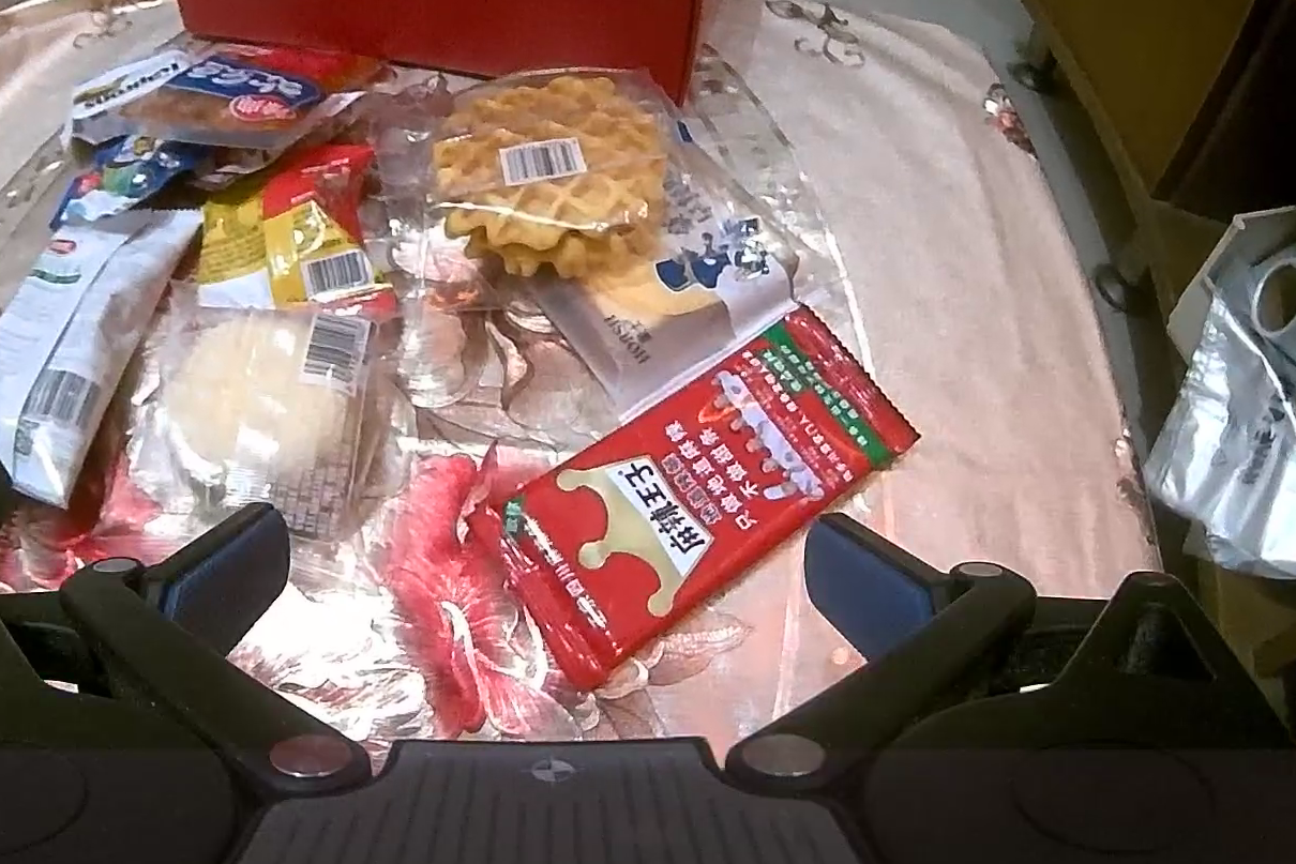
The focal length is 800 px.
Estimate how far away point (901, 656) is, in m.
0.069
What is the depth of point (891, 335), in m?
0.277
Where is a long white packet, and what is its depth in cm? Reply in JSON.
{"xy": [73, 339], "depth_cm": 24.3}
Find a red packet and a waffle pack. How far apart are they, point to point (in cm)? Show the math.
Red packet: at (705, 489), depth ≈ 23.1 cm
Waffle pack: at (555, 179), depth ≈ 25.5 cm
Difference in the image plane ≈ 10.6 cm
Depth difference = 25.5 - 23.1 = 2.4 cm
Straight-line distance = sqrt(difference in the image plane^2 + depth difference^2) = sqrt(10.6^2 + 2.4^2) = 10.9 cm
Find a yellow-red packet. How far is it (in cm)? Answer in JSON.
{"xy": [298, 243], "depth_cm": 27.0}
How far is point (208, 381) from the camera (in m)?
0.215
